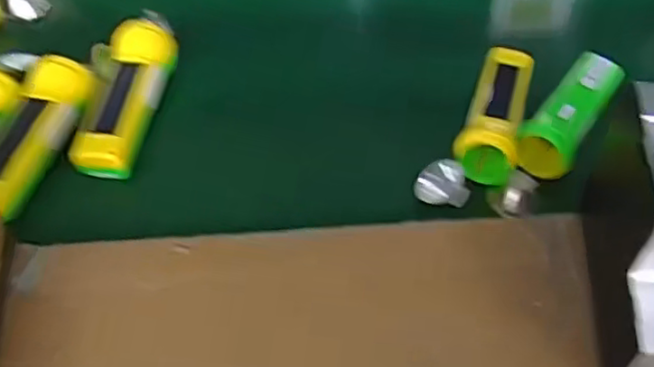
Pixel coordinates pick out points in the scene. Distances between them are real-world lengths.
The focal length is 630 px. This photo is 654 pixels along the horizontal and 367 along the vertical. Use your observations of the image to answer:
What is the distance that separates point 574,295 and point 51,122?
1.556ft

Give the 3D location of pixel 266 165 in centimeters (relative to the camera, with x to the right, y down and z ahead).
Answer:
(-5.3, -1.6, 59.2)

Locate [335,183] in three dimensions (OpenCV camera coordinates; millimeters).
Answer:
(9, 1, 587)

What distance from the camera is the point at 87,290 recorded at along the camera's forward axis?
1.655ft

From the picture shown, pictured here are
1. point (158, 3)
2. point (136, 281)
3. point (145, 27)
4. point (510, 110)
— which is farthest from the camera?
point (158, 3)

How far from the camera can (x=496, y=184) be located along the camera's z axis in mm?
548

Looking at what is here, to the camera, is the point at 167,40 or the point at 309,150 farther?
the point at 167,40

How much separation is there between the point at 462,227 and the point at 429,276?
51 mm

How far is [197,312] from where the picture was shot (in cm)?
53.2

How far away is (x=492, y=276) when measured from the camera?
512 millimetres

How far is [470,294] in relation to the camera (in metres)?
0.517

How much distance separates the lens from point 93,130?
596 millimetres

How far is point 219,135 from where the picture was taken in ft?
1.974

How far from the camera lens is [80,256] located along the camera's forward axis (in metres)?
0.508

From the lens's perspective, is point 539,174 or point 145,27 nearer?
point 539,174

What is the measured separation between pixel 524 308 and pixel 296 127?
258 millimetres

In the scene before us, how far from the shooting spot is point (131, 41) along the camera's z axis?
0.657 meters

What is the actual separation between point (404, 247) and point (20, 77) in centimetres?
38.7

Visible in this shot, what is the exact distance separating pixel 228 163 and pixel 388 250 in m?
0.169

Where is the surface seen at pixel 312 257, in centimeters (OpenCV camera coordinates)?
(-1.1, 6.6, 56.1)

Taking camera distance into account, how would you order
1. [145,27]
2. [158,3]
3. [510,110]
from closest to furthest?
[510,110], [145,27], [158,3]

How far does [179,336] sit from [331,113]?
23.3 cm
